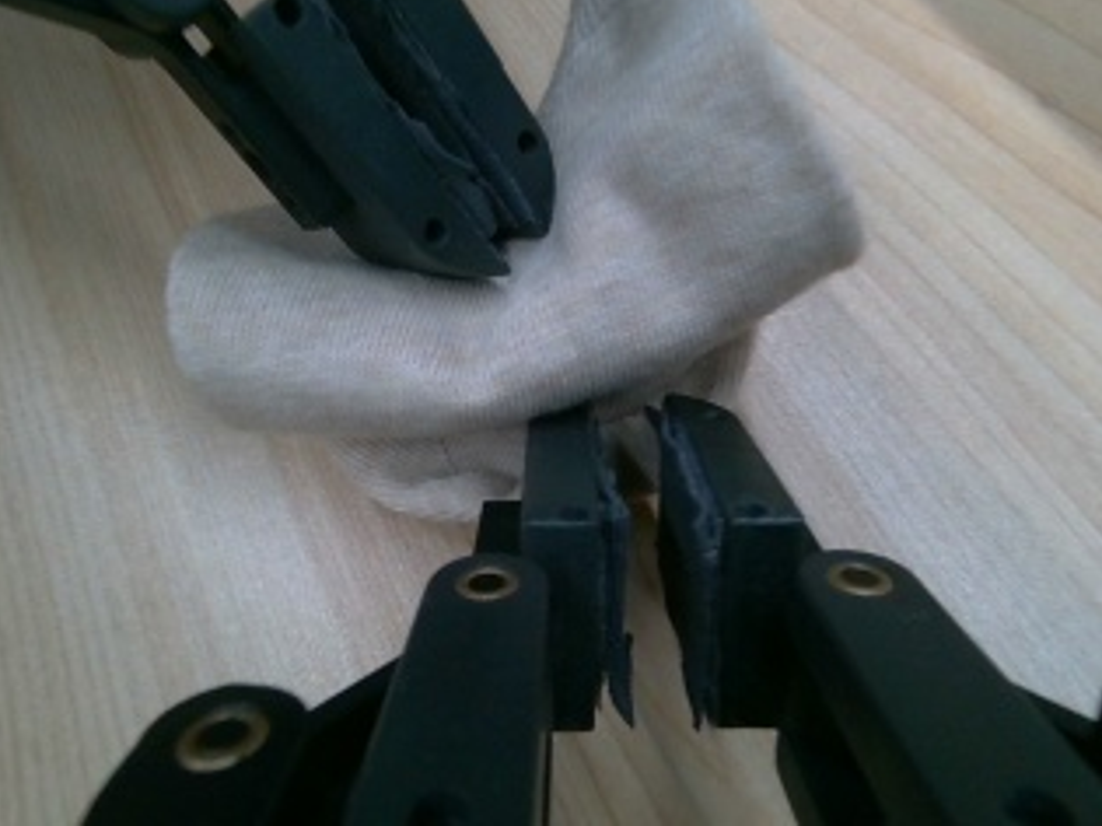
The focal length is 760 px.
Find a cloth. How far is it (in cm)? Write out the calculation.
Pixel: (390, 362)
Edge pixels: (282, 429), (799, 101)
Size in pixels = √((799 − 282)² + (429 − 101)²) = 612 px
Physical size ≈ 6.3 cm
Distance from the camera = focal length × physical size / size in pixels = 760 × 6.3 / 612 = 7.8 cm
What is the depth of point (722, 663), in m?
0.068
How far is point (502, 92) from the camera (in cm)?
9.3
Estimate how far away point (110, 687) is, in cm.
11.2
